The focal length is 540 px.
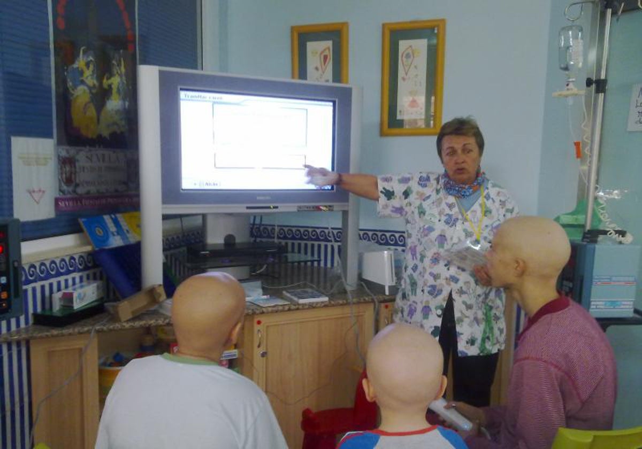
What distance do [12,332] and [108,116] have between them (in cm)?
92

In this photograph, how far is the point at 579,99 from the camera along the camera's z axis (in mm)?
2471

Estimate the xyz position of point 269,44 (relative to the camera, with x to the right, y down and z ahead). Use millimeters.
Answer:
(-276, -971, 2887)

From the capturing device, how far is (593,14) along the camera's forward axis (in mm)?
2412

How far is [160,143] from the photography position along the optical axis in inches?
77.6

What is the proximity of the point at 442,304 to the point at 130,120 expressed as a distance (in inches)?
59.4

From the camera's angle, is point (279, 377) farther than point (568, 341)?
Yes

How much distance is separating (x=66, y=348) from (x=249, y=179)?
0.90 metres

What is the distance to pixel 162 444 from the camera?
101 cm

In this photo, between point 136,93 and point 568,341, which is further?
point 136,93

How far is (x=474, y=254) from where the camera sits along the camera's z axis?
203cm

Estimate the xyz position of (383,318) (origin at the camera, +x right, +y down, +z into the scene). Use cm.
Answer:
(27, 40, 229)

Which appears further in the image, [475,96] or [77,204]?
[475,96]

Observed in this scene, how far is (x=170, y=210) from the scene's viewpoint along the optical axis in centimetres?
203

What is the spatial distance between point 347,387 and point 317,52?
5.53 ft

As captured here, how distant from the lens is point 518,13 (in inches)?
101

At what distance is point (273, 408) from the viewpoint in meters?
2.12

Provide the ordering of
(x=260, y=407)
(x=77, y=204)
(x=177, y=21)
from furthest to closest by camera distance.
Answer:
(x=177, y=21)
(x=77, y=204)
(x=260, y=407)

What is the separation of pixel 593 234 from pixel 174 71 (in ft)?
5.46

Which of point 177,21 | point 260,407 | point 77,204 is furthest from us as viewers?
point 177,21

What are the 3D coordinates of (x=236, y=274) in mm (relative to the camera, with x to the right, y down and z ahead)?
(-368, 217, 2320)

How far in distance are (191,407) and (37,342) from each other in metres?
0.99

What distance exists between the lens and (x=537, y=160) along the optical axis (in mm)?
2629
